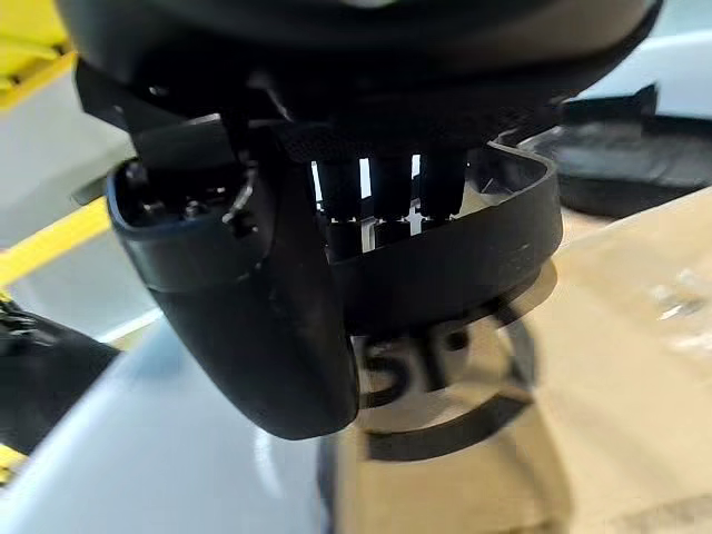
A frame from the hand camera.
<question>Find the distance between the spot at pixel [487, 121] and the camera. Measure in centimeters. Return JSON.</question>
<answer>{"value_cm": 6.1}</answer>
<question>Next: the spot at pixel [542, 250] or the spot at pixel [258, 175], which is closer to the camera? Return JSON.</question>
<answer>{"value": "spot at pixel [258, 175]"}</answer>
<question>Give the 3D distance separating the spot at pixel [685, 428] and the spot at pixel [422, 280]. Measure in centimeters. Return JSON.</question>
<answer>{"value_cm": 9.2}</answer>
